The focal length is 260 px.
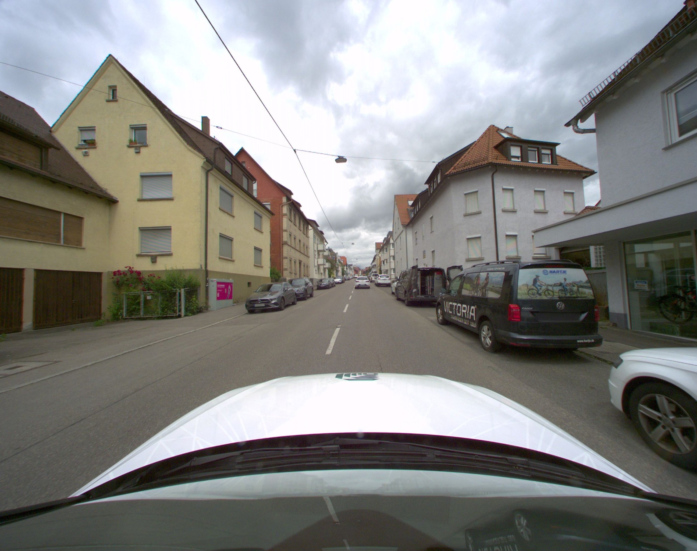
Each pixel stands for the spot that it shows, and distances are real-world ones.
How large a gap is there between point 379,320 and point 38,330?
13.9 m

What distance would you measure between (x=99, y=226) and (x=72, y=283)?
308 cm

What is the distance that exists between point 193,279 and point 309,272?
29420 mm

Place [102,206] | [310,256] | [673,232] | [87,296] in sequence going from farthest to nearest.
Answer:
[310,256], [102,206], [87,296], [673,232]

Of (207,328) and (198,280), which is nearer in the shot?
(207,328)

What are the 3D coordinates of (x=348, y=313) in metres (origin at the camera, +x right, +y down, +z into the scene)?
(-0.19, 1.59, 10.76)

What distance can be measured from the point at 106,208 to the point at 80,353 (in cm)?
1113

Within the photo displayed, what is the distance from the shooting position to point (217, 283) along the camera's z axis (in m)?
14.2

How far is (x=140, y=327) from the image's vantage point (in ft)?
32.3

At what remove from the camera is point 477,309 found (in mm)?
5760

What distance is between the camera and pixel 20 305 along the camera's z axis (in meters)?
10.1

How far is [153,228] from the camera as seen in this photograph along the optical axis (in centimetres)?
1378

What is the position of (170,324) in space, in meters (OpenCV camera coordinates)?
(-7.33, 1.98, 10.47)

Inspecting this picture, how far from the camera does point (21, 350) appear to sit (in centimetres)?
679

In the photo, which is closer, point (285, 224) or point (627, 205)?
point (627, 205)

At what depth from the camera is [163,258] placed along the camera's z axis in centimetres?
1360

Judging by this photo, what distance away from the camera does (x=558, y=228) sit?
7078mm

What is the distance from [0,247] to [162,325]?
637 cm

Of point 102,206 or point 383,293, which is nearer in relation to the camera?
point 102,206

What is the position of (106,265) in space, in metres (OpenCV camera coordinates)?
(-12.86, -0.42, 13.58)

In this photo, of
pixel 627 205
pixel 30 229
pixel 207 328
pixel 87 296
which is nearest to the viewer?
pixel 627 205

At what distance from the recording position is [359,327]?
778 centimetres

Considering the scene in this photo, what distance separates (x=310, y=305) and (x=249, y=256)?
778cm
